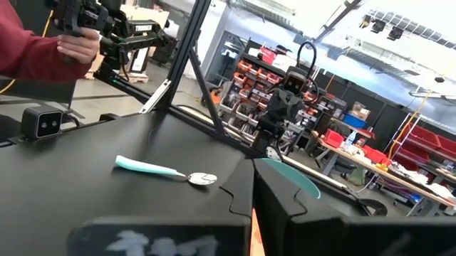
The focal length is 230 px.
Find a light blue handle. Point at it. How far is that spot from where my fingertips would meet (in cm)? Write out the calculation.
Where the fingertips would meet: pixel (251, 168), depth ≈ 10.9 cm
Light blue handle: pixel (135, 166), depth ≈ 40.8 cm
Ahead = object depth - fingertip depth = 40.8 - 10.9 = 29.9 cm
Right of the fingertips ≈ -17.7 cm
Down from the fingertips ≈ 4.7 cm
Distance = √(ahead² + right² + down²) = √(29.9² + (-17.7)² + 4.7²) = 35.1 cm
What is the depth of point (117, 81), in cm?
82.9
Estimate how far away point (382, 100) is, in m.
4.241
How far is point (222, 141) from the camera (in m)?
0.768
